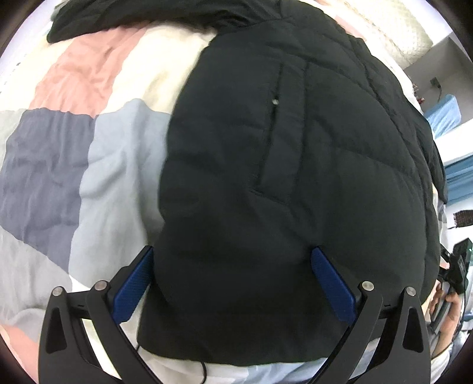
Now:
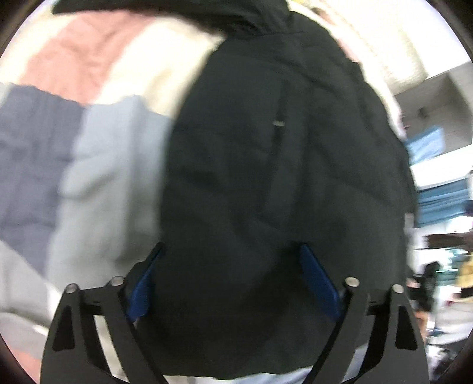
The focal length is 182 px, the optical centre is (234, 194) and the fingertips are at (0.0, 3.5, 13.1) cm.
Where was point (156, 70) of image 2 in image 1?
[153, 74]
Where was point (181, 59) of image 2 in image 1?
[175, 60]
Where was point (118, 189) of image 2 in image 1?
[128, 181]
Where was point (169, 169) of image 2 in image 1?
[169, 157]
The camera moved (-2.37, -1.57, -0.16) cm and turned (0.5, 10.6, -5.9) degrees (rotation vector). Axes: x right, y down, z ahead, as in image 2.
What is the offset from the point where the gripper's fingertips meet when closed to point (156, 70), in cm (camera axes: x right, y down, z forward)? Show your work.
Same point in image 1: (153, 74)
Lens distortion: significant, but it mostly cancels in the depth
Without the rotation = (153, 74) rotated by (-0.5, -10.6, 5.9) degrees = (124, 54)
Disparity in x = 124 - 156 = -32 px
Pixels from centre = 124 - 234 = -110 px
Depth = (focal length × move right - pixels from centre × move ahead) / disparity = (182 × (-2.37) - (-110) × (-0.16)) / (-32) = (-431.34 - 17.6) / (-32) = -448.94 / (-32) = 14.0 cm
Right of the camera ≈ -7.9 cm
Down from the camera ≈ -12.7 cm
Offset = (right, down, depth) - fingertips = (-7.9, -12.7, 14.0) - (0.0, 3.5, 13.1) = (-7.9, -16.2, 0.9) cm
Between the fingers? no
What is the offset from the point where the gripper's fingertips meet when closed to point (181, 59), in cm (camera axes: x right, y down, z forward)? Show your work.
Same point in image 1: (175, 60)
Lens distortion: significant, but it mostly cancels in the depth
Without the rotation = (175, 60) rotated by (-0.5, -10.6, 5.9) degrees = (151, 45)
Disparity in x = 151 - 181 = -30 px
Pixels from centre = 151 - 234 = -83 px
Depth = (focal length × move right - pixels from centre × move ahead) / disparity = (182 × (-2.37) - (-83) × (-0.16)) / (-30) = (-431.34 - 13.28) / (-30) = -444.62 / (-30) = 14.8 cm
Right of the camera ≈ -5.7 cm
Down from the camera ≈ -14.4 cm
Offset = (right, down, depth) - fingertips = (-5.7, -14.4, 14.8) - (0.0, 3.5, 13.1) = (-5.7, -17.9, 1.7) cm
Between the fingers? no
